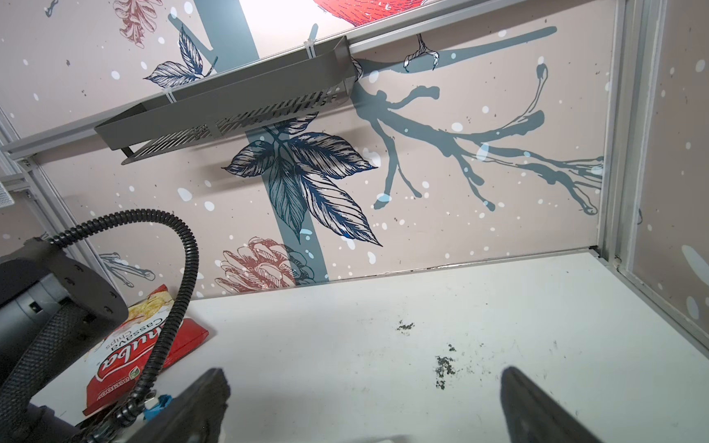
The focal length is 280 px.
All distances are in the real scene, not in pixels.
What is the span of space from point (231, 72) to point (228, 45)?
0.284 feet

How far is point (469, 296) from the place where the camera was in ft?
1.537

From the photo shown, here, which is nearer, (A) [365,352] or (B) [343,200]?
(A) [365,352]

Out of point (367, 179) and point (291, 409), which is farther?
point (367, 179)

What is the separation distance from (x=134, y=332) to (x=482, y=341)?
0.632 meters

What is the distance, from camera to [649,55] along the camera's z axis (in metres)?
0.371

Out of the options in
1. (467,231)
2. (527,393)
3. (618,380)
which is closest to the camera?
(527,393)

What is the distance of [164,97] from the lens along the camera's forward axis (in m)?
0.513

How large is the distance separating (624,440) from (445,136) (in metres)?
0.434

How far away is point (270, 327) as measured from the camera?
1.748 ft

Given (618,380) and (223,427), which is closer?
(618,380)

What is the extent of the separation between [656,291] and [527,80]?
384 mm

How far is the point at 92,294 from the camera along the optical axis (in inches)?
7.53

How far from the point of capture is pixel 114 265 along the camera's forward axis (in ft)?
2.527

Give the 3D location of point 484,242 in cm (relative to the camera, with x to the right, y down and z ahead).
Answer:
(27.0, 4.0, 56.3)

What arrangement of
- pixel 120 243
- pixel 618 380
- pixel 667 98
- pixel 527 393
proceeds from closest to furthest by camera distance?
pixel 527 393
pixel 618 380
pixel 667 98
pixel 120 243

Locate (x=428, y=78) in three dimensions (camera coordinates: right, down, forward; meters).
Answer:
(0.129, -0.233, 0.477)

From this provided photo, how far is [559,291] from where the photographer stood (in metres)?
0.424

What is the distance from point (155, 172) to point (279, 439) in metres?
0.595

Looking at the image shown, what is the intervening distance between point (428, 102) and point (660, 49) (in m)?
0.310

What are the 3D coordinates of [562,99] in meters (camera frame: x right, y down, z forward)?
(0.344, -0.189, 0.445)

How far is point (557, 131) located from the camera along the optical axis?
0.464 meters

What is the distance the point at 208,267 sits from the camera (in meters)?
0.719
